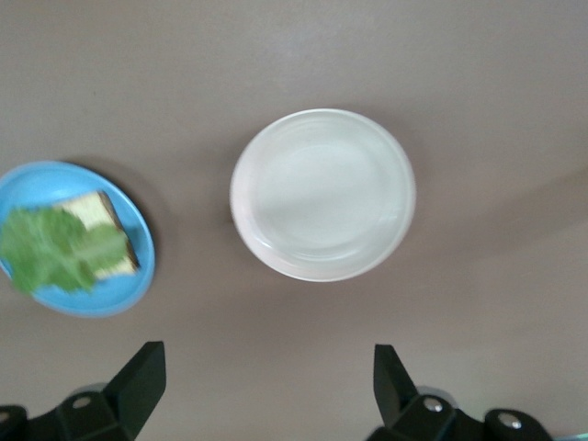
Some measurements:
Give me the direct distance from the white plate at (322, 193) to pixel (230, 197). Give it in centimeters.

11 cm.

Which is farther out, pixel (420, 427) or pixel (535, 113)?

Pixel (535, 113).

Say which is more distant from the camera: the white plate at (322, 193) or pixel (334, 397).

Pixel (334, 397).

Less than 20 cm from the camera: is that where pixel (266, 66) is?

No.

